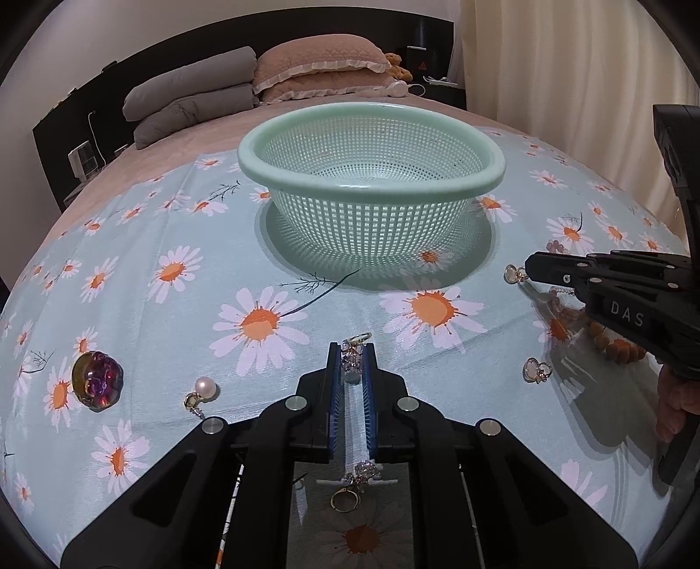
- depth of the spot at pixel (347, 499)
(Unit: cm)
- 9.2 cm.
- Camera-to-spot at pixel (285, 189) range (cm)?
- 13.3 cm.
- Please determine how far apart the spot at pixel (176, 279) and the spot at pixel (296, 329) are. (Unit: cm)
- 11.3 cm.
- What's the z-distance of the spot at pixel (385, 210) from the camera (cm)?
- 13.5 cm.
